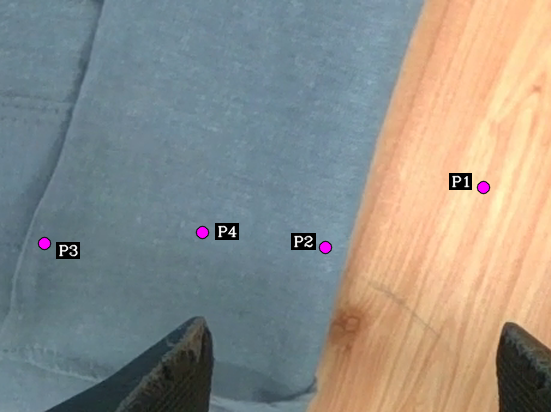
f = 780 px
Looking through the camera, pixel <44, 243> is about 24.3 cm away.
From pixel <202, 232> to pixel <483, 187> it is 9.2 cm.
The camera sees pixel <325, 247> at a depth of 25.3 cm.
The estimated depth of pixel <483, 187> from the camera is 25.3 cm.
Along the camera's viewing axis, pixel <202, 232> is 24.8 cm out.
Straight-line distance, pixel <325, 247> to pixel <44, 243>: 8.6 cm.
